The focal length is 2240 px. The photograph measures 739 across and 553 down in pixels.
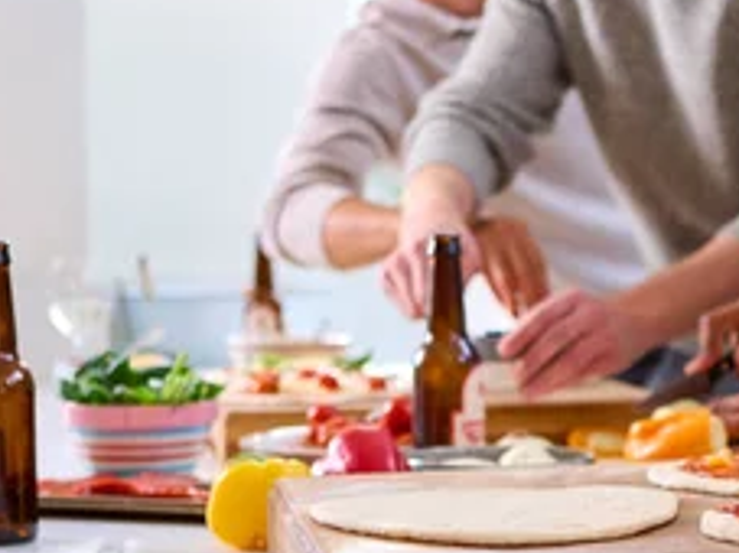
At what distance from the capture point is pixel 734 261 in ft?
9.74

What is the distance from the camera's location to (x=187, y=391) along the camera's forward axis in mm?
2576

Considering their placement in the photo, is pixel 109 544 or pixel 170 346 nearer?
pixel 109 544

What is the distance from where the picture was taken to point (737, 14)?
3185 mm

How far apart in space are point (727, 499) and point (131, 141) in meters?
3.31

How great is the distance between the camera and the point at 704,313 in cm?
296

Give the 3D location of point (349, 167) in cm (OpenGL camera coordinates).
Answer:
(-4, 20, -416)

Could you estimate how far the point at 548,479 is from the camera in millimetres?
1888

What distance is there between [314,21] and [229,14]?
0.19 metres

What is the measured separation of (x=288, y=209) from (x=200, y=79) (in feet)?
3.29

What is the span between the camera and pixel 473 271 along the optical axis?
311 centimetres

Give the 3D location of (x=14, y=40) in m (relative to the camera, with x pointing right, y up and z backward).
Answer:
(-0.69, 0.46, -4.45)

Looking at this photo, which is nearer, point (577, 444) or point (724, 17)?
point (577, 444)

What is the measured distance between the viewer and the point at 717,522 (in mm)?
1531

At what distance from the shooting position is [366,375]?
10.2 ft

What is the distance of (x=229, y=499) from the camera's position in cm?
195

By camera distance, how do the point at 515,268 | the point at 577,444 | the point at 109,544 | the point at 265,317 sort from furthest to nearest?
the point at 265,317 → the point at 515,268 → the point at 577,444 → the point at 109,544

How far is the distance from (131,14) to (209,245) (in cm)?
54

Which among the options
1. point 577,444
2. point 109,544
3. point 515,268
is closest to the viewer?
point 109,544

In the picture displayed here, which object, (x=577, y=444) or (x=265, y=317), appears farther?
(x=265, y=317)

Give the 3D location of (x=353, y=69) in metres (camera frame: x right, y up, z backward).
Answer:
(-0.03, 0.39, -4.26)

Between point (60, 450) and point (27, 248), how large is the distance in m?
1.63

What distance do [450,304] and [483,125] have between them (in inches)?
39.1
